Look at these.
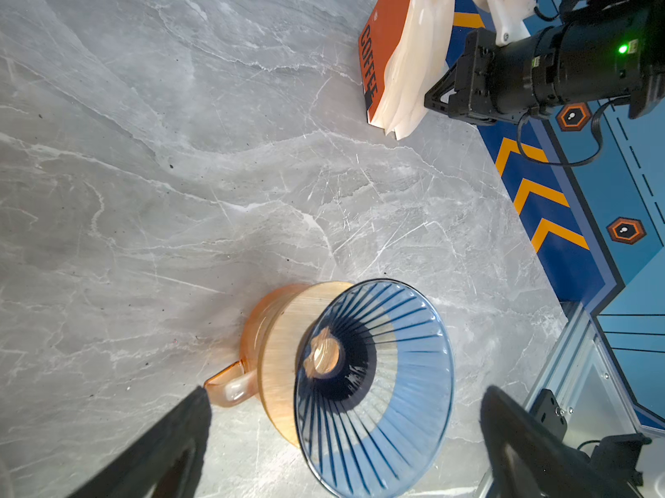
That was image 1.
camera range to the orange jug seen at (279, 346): 6.8 inches
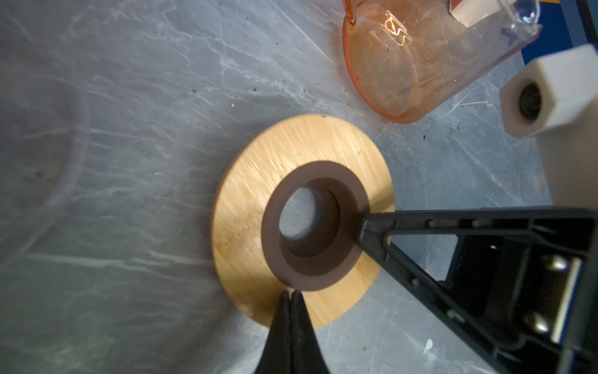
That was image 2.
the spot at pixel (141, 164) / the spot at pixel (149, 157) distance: 0.2 inches
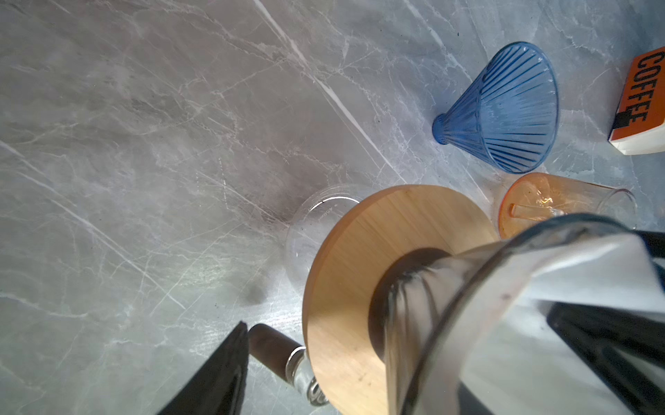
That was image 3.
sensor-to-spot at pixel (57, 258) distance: 6.7 inches
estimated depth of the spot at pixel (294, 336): 9.1 inches
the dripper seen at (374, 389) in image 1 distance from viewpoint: 7.3 inches
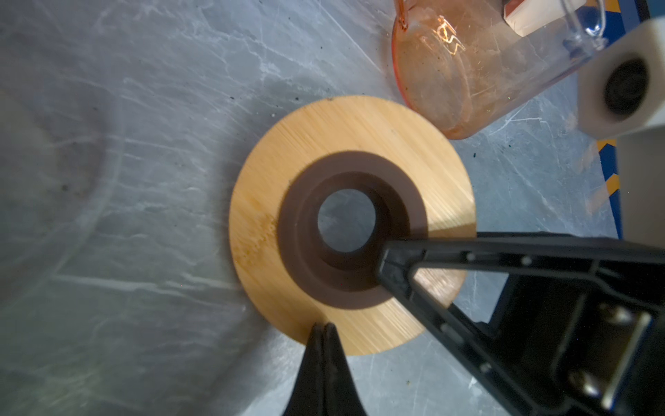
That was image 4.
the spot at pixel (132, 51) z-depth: 3.7 inches
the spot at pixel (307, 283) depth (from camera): 3.8 inches
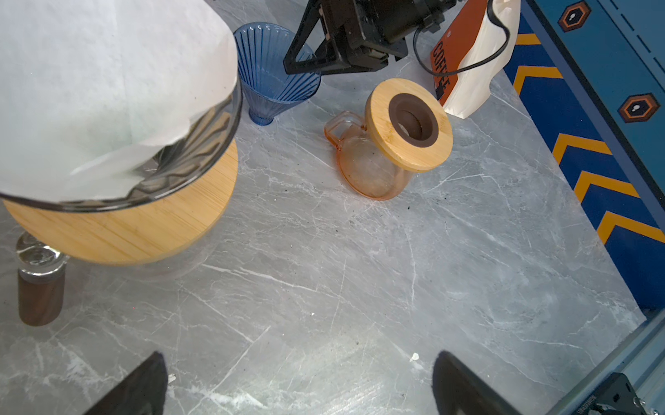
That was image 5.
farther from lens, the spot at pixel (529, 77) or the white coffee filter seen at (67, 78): the spot at pixel (529, 77)
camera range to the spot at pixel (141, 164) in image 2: 3.8 inches
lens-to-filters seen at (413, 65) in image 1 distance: 11.6 inches
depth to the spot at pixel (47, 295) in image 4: 3.0 inches
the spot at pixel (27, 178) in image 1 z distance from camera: 8.5 inches
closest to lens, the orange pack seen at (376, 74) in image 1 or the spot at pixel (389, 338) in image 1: the spot at pixel (389, 338) in image 1
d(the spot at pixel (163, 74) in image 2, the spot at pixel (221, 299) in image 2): 4.3 inches
